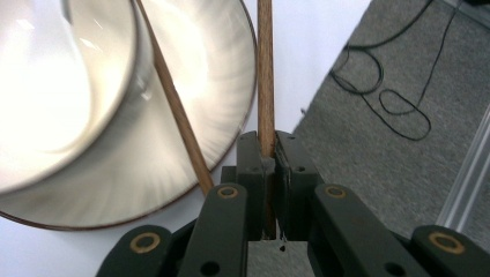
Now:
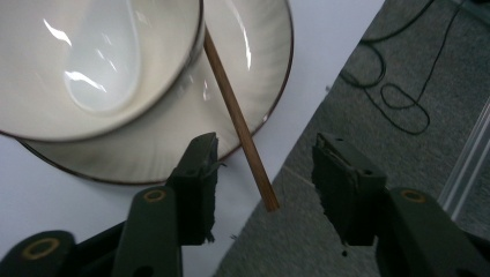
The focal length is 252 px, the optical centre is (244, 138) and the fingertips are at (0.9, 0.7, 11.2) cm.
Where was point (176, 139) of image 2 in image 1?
[136, 172]
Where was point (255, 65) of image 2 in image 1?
[218, 92]
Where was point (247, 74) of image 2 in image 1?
[209, 104]
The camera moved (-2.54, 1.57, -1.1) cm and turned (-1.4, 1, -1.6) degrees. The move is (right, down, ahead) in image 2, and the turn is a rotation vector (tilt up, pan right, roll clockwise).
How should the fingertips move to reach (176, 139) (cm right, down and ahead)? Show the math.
In image 1: (136, 172)
Lens distortion: small
With the camera's turn undone = (136, 172) rotated by (1.4, -1, 1.6) degrees = (130, 163)
Shift in x = 130 - 176 = -46 px
Pixels from centre = 130 - 244 = -114 px
Depth = (focal length * move right - pixels from centre * move ahead) / shift = (252 * (-2.54) - (-114) * (-1.1)) / (-46) = (-640.08 - 125.4) / (-46) = -765.48 / (-46) = 16.6 cm
Right of the camera = (x - centre x) * depth / focal length = (176 - 244) * 16.6 / 252 = -4.5 cm
Down from the camera = (y - centre y) * depth / focal length = (139 - 138) * 16.6 / 252 = 0.1 cm
Offset = (right, down, depth) - fingertips = (-4.5, 0.1, 16.6) - (0.9, 0.7, 11.2) = (-5.4, -0.6, 5.4) cm
Would the fingertips close on that exact spot? no
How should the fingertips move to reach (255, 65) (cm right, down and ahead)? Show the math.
In image 1: (218, 92)
Lens distortion: small
With the camera's turn undone = (218, 92) rotated by (1.4, -1, 1.6) degrees = (215, 85)
Shift in x = 215 - 255 = -40 px
Pixels from centre = 215 - 244 = -29 px
Depth = (focal length * move right - pixels from centre * move ahead) / shift = (252 * (-2.54) - (-29) * (-1.1)) / (-40) = (-640.08 - 31.9) / (-40) = -671.98 / (-40) = 16.8 cm
Right of the camera = (x - centre x) * depth / focal length = (255 - 244) * 16.8 / 252 = 0.7 cm
Down from the camera = (y - centre y) * depth / focal length = (65 - 138) * 16.8 / 252 = -4.9 cm
Offset = (right, down, depth) - fingertips = (0.7, -4.9, 16.8) - (0.9, 0.7, 11.2) = (-0.2, -5.6, 5.6) cm
Would the fingertips close on that exact spot? no
